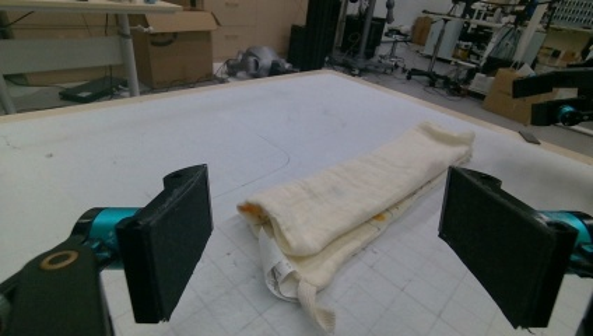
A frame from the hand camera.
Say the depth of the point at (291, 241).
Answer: 18.8 centimeters.
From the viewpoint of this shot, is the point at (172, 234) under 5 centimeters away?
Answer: No.
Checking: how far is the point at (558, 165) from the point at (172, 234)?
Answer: 49.1 centimeters.
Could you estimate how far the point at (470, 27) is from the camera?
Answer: 336.4 centimeters.
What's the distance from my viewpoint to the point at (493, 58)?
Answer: 303.7 centimeters.
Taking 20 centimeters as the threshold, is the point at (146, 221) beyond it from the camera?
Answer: No.
